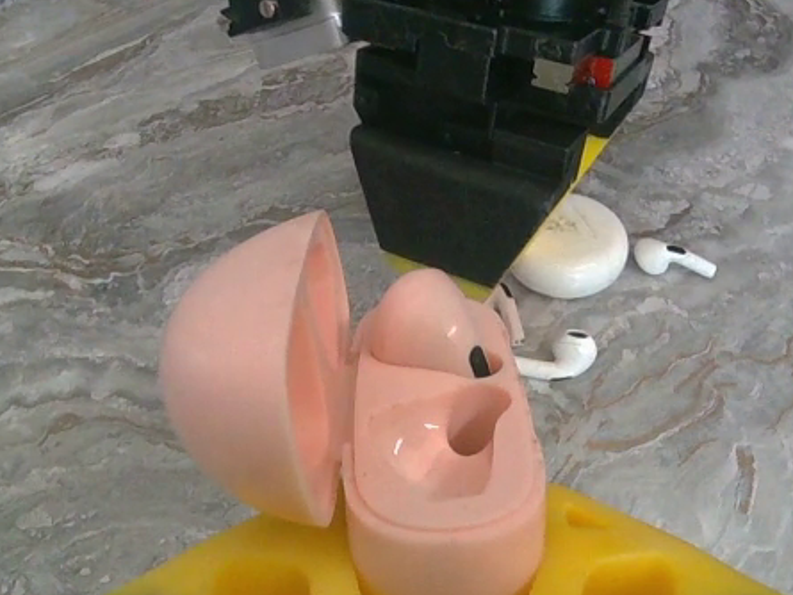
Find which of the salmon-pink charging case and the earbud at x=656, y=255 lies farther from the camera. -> the earbud
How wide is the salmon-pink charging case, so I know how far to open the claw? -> ~4.5 centimetres
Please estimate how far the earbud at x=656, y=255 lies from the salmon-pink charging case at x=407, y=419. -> ~22.1 centimetres
